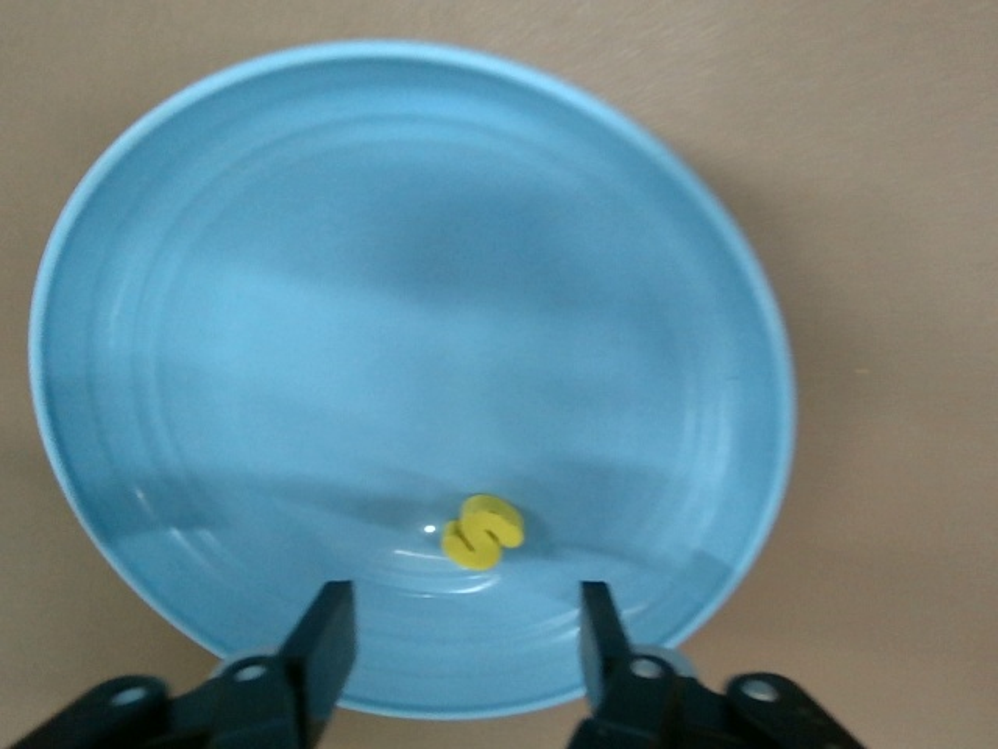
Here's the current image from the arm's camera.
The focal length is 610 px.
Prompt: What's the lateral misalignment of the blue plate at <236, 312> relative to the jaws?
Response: Roughly 6.3 cm left for the blue plate at <236, 312>.

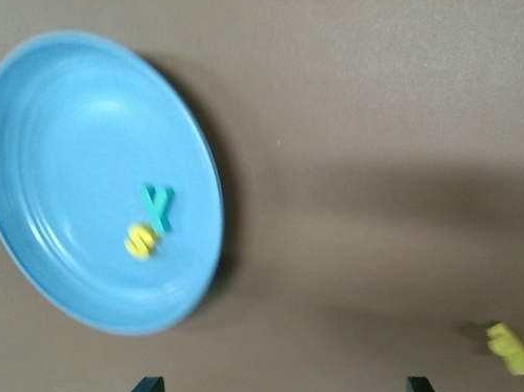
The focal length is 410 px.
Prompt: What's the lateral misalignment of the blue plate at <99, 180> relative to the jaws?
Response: Roughly 14.0 cm left for the blue plate at <99, 180>.

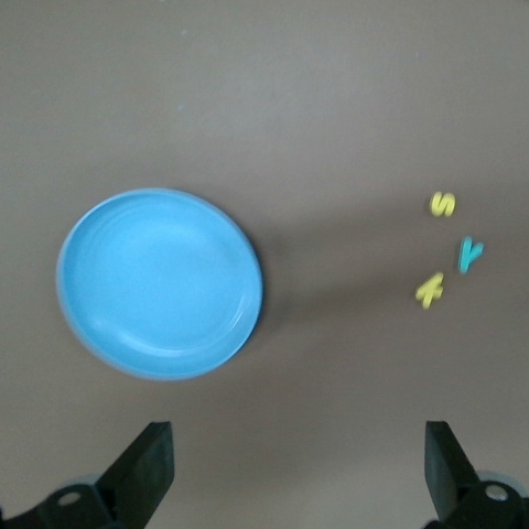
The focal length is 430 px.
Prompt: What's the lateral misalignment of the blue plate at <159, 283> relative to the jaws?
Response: Roughly 16.5 cm left for the blue plate at <159, 283>.

